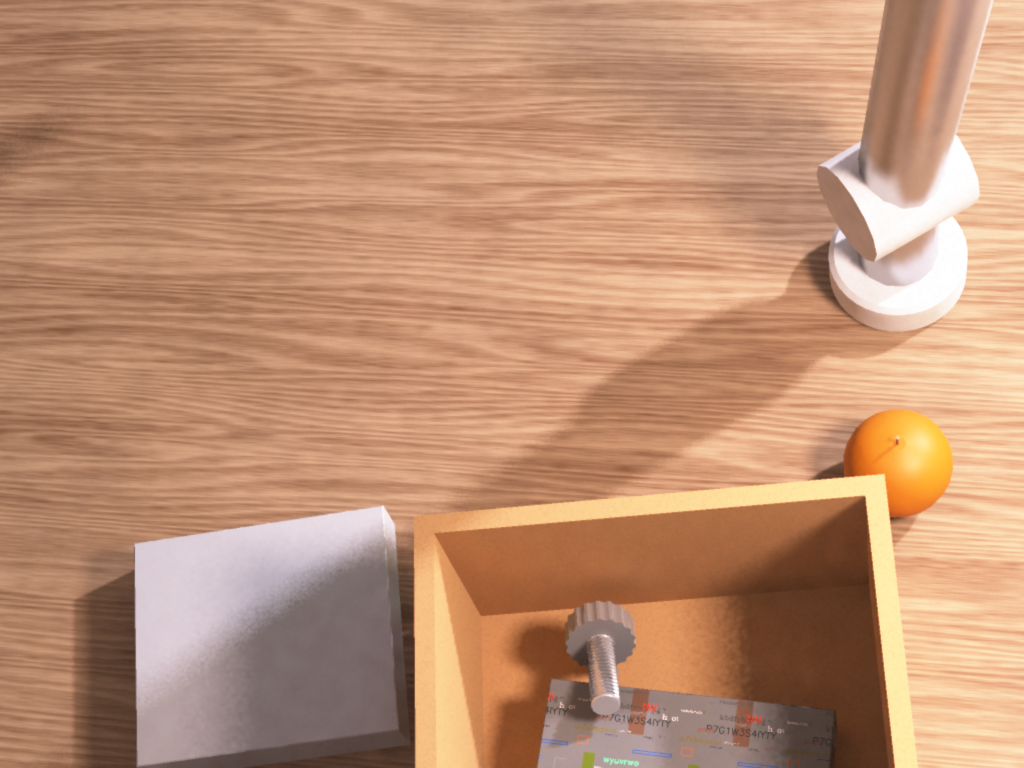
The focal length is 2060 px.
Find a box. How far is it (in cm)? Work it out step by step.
Location: (269, 643)
Opposite edges: (135, 649), (401, 630)
Size in pixels = √((401 − 135)² + (649 − 630)²) = 267 px
Actual size ≈ 19.1 cm
Depth = focal length × actual size ÷ size in pixels = 2060 × 19.1 ÷ 267 = 147.4 cm
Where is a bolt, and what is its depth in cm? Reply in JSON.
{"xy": [601, 649], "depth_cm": 138.1}
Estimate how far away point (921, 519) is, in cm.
144.8
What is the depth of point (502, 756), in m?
1.424
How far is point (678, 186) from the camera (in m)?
1.594
